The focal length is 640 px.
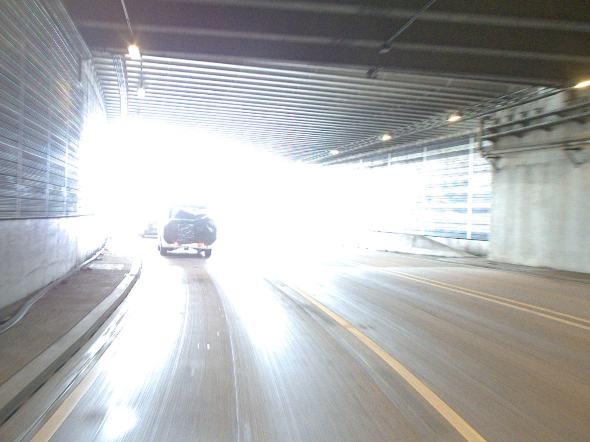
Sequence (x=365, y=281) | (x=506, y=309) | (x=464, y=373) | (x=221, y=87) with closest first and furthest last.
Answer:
1. (x=464, y=373)
2. (x=506, y=309)
3. (x=365, y=281)
4. (x=221, y=87)

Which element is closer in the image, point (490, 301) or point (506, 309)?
point (506, 309)

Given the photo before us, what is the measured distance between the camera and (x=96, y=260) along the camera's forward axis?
18186 millimetres

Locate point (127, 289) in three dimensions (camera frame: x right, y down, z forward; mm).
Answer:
(-3194, 1249, 12143)

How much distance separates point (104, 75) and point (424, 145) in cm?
1636

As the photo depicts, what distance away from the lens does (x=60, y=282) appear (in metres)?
12.2

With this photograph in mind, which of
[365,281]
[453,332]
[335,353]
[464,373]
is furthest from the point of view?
[365,281]

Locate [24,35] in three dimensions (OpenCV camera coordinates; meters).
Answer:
(-4.15, -2.71, 9.64)

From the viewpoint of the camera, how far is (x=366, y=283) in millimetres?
14322

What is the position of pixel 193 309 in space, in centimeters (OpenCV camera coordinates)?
(-166, 137, 1036)

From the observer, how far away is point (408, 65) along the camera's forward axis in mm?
15723

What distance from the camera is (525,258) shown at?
20196mm

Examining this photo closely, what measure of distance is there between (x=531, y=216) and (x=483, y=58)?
5.89 m

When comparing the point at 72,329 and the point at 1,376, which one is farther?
the point at 72,329

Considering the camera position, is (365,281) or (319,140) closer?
(365,281)

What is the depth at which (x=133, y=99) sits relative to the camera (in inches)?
907

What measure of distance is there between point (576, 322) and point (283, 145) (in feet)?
90.0

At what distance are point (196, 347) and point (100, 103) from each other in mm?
15145

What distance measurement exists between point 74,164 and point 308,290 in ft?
20.1

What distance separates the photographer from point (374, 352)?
7.15 meters

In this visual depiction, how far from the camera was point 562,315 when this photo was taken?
987 centimetres

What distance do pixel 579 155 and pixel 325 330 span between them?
12.2m

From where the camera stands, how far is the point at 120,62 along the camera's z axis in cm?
1634
